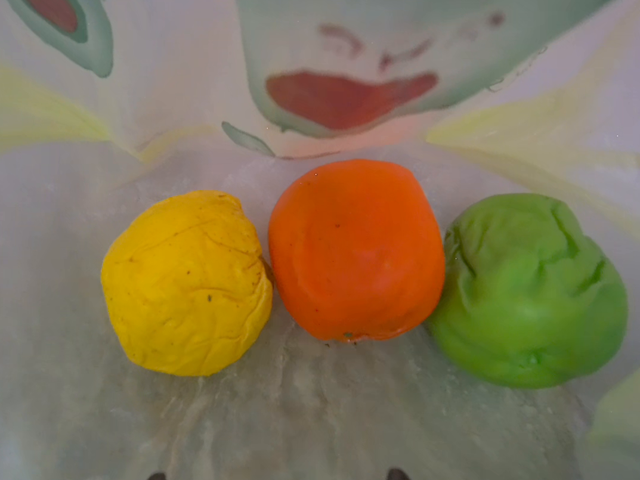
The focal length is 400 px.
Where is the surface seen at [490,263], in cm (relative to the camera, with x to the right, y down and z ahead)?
(6.4, 0.9, 16.3)

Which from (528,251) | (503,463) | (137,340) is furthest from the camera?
(503,463)

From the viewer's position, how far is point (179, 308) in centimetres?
13.4

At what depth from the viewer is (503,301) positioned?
15.9 cm

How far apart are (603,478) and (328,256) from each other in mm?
158

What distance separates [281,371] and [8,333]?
0.430 feet

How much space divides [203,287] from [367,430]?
3.95 inches

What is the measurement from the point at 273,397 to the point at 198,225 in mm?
84

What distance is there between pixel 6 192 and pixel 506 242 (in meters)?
0.248

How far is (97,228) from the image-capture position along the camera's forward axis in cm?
20.4

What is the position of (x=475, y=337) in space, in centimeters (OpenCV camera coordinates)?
(6.1, 3.7, 16.8)

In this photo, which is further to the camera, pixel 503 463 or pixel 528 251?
pixel 503 463

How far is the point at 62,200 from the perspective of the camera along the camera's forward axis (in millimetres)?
208

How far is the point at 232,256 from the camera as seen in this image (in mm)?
146

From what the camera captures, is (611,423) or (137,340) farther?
(611,423)

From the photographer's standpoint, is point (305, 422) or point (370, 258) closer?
point (370, 258)

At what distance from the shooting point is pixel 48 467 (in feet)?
0.496

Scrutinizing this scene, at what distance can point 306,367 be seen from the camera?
190 millimetres

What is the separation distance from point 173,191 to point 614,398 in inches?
9.58

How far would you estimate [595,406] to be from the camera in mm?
204

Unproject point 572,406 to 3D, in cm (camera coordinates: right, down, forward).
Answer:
(11.8, 7.5, 20.2)

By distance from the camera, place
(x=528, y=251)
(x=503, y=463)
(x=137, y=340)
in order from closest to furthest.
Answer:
1. (x=137, y=340)
2. (x=528, y=251)
3. (x=503, y=463)

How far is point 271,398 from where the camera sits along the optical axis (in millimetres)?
180
